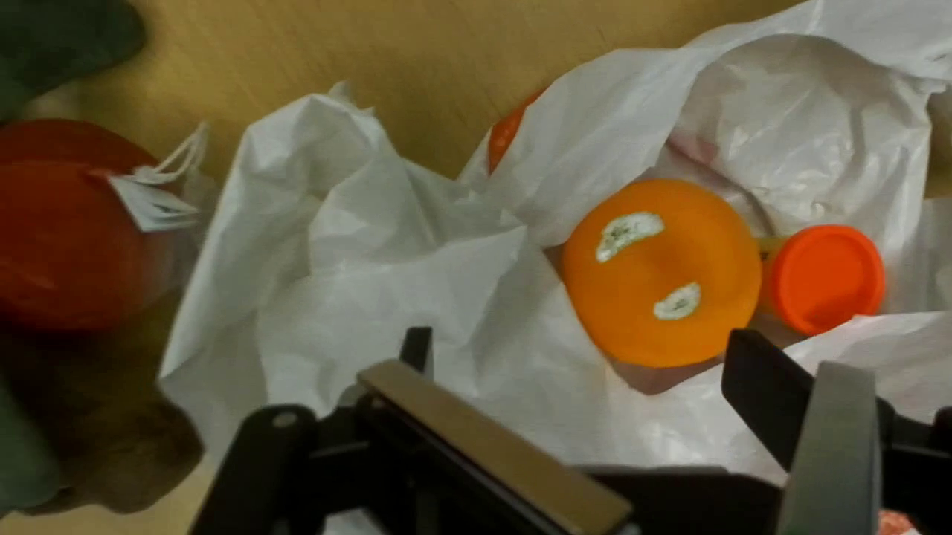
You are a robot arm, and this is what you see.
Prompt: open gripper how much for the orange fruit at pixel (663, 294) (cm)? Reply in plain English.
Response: The width of the orange fruit at pixel (663, 294) is 7.2 cm.

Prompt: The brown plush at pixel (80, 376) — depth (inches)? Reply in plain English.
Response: The brown plush at pixel (80, 376) sits 9.1 in from the camera.

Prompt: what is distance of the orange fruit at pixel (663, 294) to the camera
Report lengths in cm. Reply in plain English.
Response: The z-distance from the camera to the orange fruit at pixel (663, 294) is 20.1 cm.

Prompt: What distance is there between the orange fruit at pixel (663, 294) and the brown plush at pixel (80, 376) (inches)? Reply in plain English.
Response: The straight-line distance between the orange fruit at pixel (663, 294) and the brown plush at pixel (80, 376) is 9.5 in.

